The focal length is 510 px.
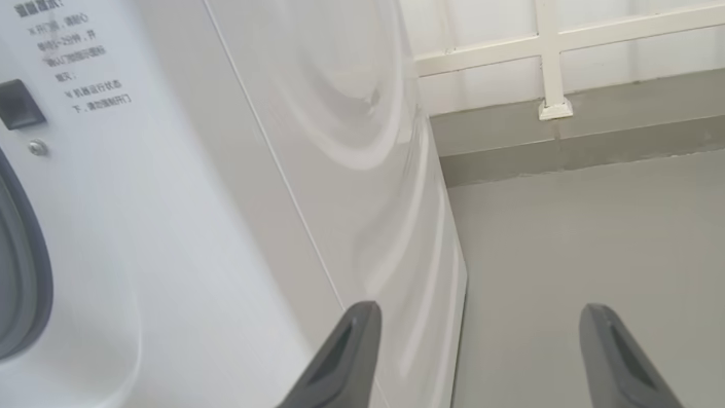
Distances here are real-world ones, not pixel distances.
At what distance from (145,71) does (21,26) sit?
0.051m

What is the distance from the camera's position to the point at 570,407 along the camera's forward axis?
1.712 ft

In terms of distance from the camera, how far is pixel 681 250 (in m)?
0.669

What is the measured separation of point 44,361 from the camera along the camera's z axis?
1.293 ft

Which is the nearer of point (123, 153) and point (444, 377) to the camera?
point (123, 153)

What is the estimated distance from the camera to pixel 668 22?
0.857m

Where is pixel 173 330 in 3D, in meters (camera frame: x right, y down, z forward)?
(-0.107, 0.074, 0.314)

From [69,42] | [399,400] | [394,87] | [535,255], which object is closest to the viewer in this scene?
[69,42]

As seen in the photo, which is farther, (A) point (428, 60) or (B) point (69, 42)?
(A) point (428, 60)

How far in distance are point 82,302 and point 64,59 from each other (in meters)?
0.173

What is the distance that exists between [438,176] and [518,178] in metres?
0.410

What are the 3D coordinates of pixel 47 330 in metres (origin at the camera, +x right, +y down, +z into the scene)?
(-0.207, 0.086, 0.375)

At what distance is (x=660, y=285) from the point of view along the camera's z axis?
0.626m

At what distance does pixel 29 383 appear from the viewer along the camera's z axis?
16.28 inches

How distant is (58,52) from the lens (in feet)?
0.759

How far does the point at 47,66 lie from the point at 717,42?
45.42 inches

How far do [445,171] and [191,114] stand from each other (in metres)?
0.837

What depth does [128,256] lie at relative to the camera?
0.290 meters

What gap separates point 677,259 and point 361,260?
20.74 inches

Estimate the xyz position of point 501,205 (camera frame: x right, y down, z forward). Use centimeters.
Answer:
(26.1, 0.2, 93.5)

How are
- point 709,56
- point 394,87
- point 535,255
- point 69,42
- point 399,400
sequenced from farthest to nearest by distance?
1. point 709,56
2. point 535,255
3. point 394,87
4. point 399,400
5. point 69,42

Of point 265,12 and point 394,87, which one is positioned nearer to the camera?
point 265,12

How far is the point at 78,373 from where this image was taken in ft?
1.284
